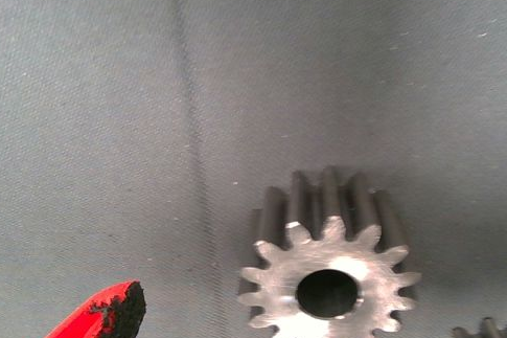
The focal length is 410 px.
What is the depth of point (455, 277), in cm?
12.1
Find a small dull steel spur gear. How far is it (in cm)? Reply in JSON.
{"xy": [329, 244], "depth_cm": 8.2}
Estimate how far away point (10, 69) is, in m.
0.09
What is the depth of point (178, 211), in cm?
10.8
